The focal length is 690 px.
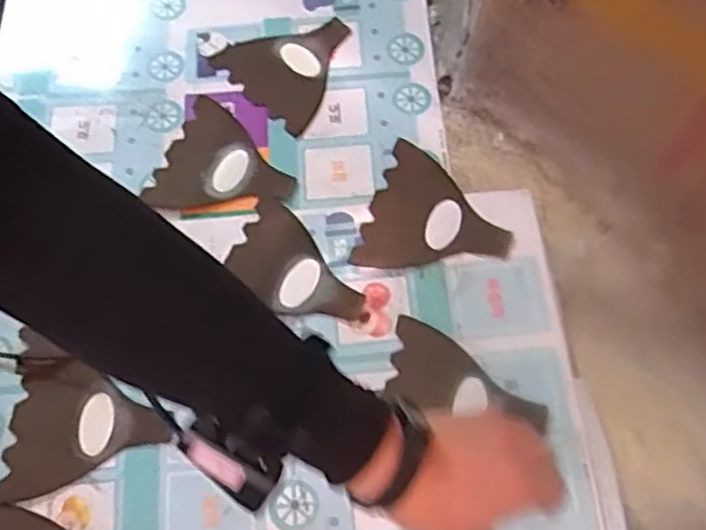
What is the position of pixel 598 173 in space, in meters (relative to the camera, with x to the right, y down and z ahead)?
(0.218, -0.081, 0.612)

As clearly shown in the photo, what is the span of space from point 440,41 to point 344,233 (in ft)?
0.788

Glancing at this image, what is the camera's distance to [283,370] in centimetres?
38.7

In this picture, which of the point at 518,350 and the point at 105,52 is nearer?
the point at 518,350

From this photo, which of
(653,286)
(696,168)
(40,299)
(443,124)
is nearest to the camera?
(40,299)

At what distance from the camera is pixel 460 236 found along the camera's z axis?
63.2 centimetres

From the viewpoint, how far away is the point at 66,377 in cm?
58.5

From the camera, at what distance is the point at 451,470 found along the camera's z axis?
40.4cm

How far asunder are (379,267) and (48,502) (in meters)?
0.333

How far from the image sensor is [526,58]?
1.979ft

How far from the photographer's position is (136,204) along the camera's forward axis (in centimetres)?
35.9

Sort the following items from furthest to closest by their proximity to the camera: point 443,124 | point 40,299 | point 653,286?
point 443,124 → point 653,286 → point 40,299

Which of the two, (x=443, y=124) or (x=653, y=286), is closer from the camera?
(x=653, y=286)

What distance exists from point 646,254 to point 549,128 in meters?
0.142

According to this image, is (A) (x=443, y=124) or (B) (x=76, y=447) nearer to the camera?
(B) (x=76, y=447)

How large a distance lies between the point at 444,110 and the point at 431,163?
0.076m

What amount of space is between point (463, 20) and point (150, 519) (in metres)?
0.543

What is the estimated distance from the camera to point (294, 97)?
27.87 inches

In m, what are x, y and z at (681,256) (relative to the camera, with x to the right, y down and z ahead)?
(0.276, -0.007, 0.580)

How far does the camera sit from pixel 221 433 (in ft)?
1.348

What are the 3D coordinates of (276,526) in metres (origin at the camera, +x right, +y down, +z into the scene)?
(-0.060, 0.206, 0.542)

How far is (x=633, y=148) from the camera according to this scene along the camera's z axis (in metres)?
0.576

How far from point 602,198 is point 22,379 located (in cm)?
52.8
